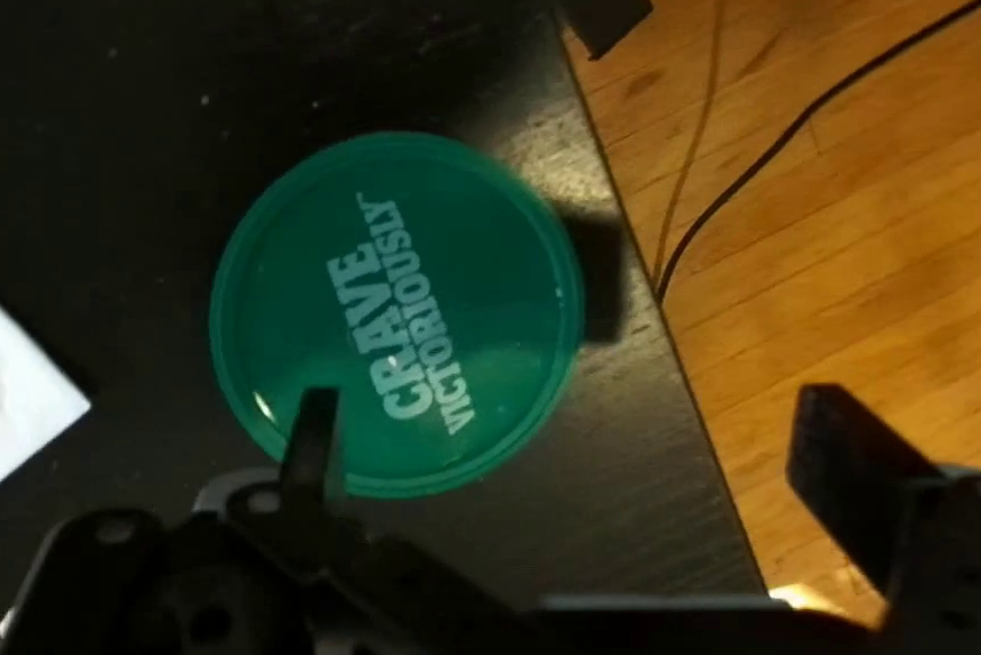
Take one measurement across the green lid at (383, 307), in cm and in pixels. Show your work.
True span ≈ 8.8 cm
Edges: (233, 233), (559, 394)
Span in the image = √((559 − 233)² + (394 − 233)²) = 364 px
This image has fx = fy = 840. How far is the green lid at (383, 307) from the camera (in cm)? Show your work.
Depth = focal length × true span / span in the image = 840 × 8.8 / 364 = 20.3 cm
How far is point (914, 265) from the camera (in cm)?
103.9
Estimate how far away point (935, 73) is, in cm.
96.5
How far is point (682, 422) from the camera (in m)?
0.222
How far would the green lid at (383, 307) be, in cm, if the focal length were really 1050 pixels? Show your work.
Depth = focal length × true span / span in the image = 1050 × 8.8 / 364 = 25.4 cm
